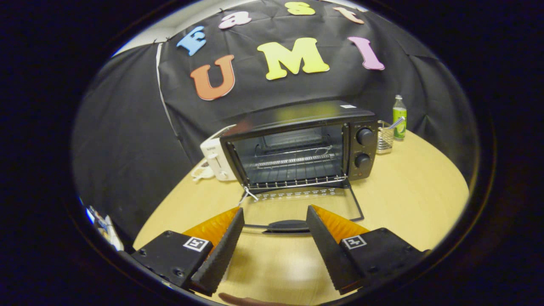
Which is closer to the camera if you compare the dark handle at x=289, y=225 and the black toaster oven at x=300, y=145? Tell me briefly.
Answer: The nearer one is the dark handle.
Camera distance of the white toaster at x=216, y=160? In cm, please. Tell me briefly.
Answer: Close to 37.1 cm.
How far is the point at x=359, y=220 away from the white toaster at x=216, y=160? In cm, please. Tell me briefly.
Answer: About 38.3 cm apart.
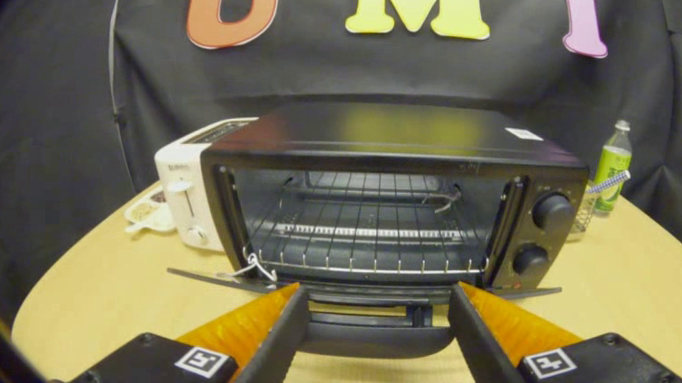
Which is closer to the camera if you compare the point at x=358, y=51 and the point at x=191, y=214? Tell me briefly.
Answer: The nearer one is the point at x=191, y=214.
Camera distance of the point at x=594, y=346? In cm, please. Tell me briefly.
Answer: Close to 5.3 cm.
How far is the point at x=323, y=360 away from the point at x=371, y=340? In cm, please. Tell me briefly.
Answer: About 10.6 cm apart.
